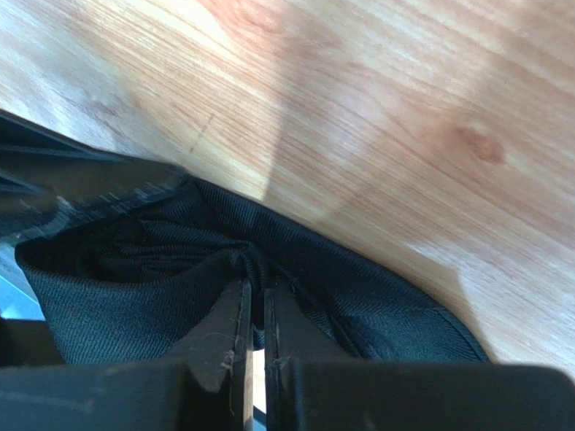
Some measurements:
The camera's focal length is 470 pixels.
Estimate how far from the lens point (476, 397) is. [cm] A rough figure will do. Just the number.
3
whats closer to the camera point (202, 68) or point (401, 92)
point (401, 92)
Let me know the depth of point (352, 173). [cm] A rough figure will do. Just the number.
10
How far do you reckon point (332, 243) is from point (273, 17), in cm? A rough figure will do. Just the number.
6
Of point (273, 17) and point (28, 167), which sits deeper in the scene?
point (28, 167)
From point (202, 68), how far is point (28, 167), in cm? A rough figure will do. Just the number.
6
